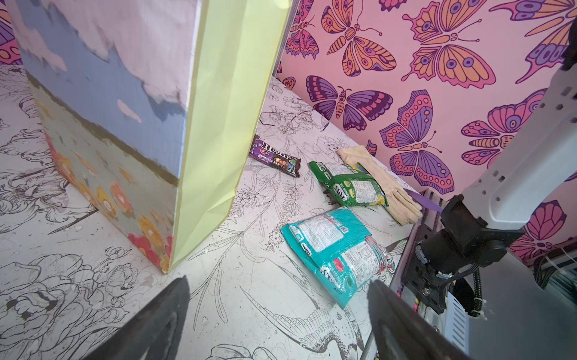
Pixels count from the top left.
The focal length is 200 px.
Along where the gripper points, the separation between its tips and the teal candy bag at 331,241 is 176mm.
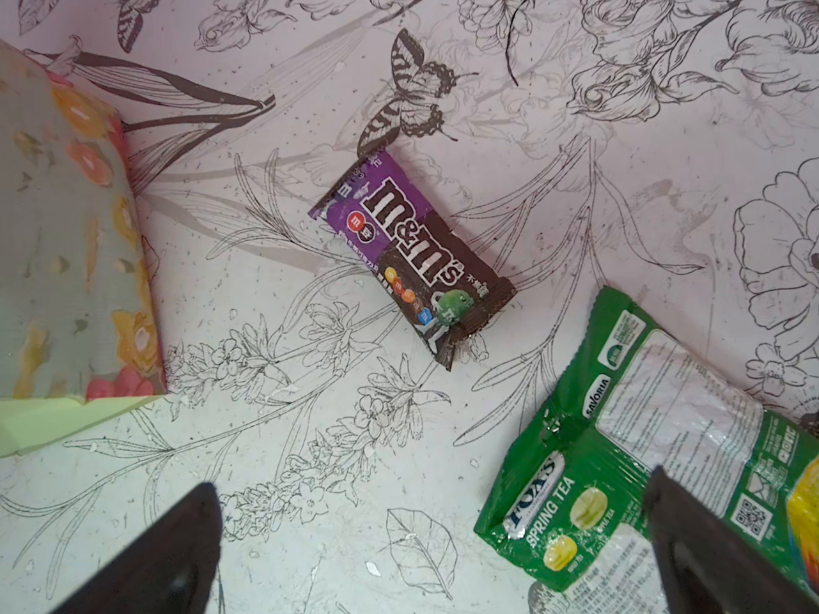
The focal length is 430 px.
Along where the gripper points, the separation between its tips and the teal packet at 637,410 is 89mm.
